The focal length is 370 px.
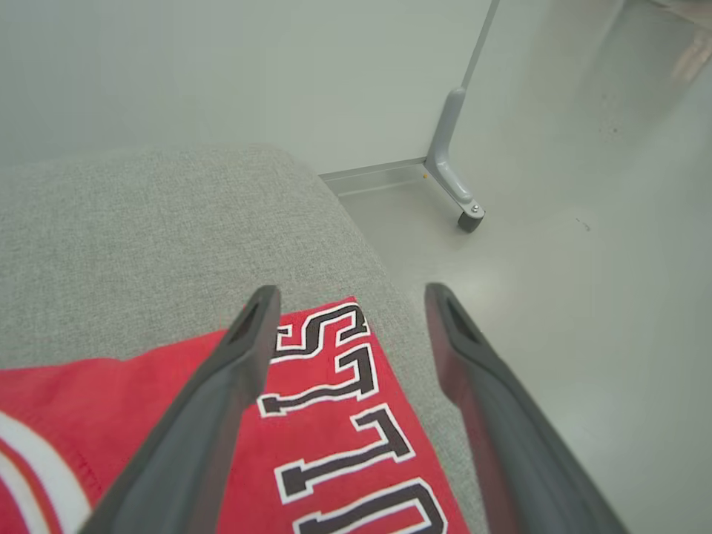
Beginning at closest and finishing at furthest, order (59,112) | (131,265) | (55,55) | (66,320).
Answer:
1. (66,320)
2. (131,265)
3. (55,55)
4. (59,112)

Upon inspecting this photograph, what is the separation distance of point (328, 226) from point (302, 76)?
434 millimetres

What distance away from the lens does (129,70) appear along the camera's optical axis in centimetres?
47.8

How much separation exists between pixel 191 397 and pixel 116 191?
246mm

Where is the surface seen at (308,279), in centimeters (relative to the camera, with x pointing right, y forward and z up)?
(-3.0, 23.7, -0.8)

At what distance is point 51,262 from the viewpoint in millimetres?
204

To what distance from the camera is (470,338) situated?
8.5cm

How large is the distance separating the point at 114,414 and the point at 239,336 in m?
0.089

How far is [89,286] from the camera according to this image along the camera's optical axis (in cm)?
19.9

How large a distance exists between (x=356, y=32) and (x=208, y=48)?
0.235 meters

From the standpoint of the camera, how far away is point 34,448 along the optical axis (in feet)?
0.390

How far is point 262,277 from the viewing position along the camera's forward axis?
0.752 feet

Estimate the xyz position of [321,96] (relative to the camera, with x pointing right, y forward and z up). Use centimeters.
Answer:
(-6.0, 64.0, 30.1)

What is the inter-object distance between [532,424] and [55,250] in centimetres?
26.0

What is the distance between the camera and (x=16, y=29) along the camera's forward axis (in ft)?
1.276

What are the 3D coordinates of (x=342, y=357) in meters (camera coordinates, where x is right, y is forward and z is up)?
(-0.007, 0.196, -0.048)

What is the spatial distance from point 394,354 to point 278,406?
7.1cm

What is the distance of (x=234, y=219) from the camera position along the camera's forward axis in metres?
0.260

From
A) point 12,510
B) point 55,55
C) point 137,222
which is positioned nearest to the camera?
point 12,510

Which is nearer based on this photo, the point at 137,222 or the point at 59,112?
the point at 137,222

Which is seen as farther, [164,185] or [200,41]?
[200,41]

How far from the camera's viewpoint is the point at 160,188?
0.265 metres
